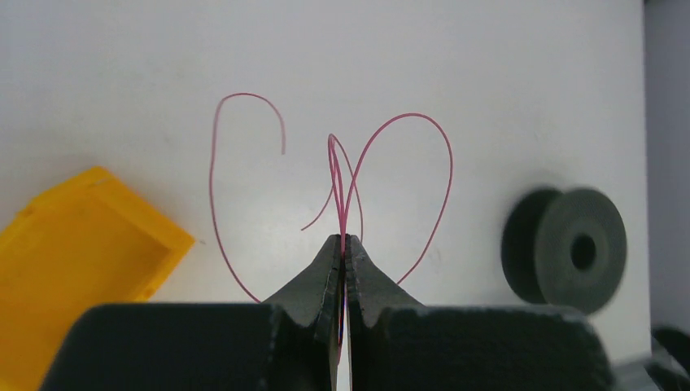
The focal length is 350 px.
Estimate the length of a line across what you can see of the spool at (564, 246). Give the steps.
True span ≈ 20.1 cm
Opposite edges: (503, 234), (625, 258)
Span in pixels = √((625 - 503)² + (258 - 234)²) = 124 px
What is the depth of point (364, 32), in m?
0.47
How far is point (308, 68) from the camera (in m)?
0.45
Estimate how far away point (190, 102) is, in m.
0.40
